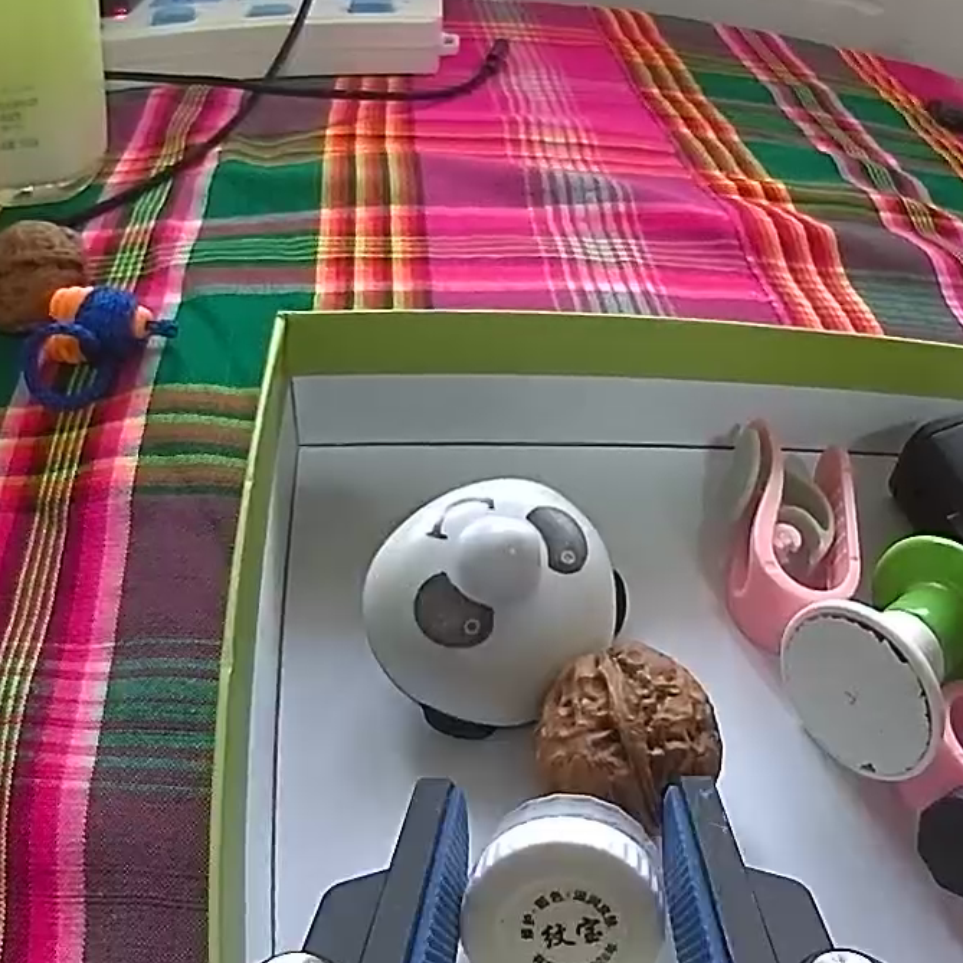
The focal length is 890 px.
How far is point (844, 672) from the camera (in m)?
0.140
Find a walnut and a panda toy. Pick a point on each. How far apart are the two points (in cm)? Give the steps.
Walnut: at (625, 716), depth: about 12.6 cm
Panda toy: at (488, 596), depth: about 13.9 cm
Gap in the image plane: about 2.7 cm
Depth gap = 13.9 - 12.6 = 1.3 cm
Total distance = sqrt(gap in the image plane^2 + depth gap^2) = sqrt(2.7^2 + 1.3^2) = 3.0 cm
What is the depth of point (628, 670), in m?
0.133
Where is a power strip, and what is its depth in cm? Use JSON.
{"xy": [274, 17], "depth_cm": 28.4}
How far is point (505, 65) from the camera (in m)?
0.329
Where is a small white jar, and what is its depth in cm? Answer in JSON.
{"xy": [557, 921], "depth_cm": 10.6}
